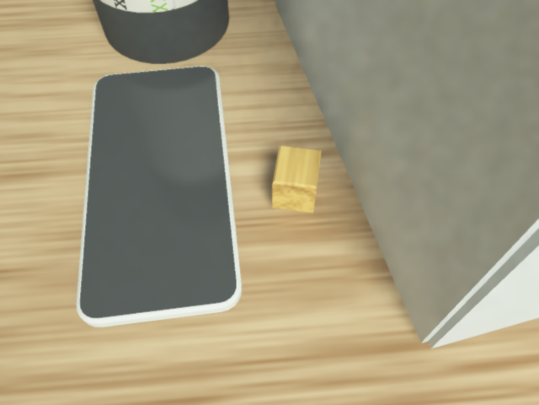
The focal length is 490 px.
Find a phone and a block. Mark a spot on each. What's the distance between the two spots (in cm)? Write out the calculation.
Phone: pixel (157, 201), depth: about 25.7 cm
Block: pixel (296, 178), depth: about 24.3 cm
Offset across the image: about 7.3 cm
Depth offset = 25.7 - 24.3 = 1.4 cm
Total distance = sqrt(offset across the image^2 + depth offset^2) = sqrt(7.3^2 + 1.4^2) = 7.4 cm
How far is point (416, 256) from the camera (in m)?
0.209
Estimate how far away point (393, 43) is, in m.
0.184
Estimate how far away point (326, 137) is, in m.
0.289
